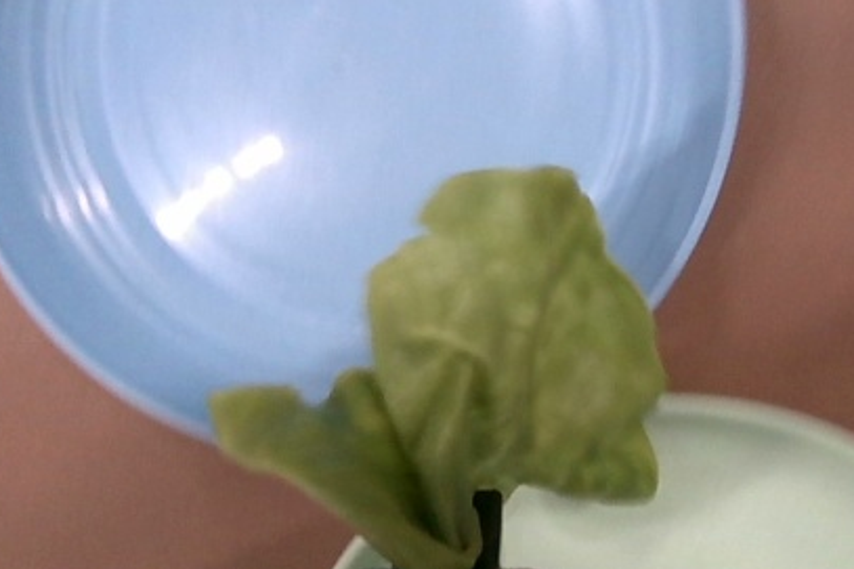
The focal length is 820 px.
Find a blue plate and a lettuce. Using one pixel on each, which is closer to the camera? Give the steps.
Blue plate: pixel (338, 1), depth ~ 21.1 cm
Lettuce: pixel (475, 355), depth ~ 13.2 cm
Depths: 13.2 < 21.1
Answer: lettuce
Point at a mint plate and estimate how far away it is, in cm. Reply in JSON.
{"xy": [842, 567], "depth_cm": 21.2}
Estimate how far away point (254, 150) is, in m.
0.22
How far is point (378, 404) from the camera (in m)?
0.13
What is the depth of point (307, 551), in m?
0.24
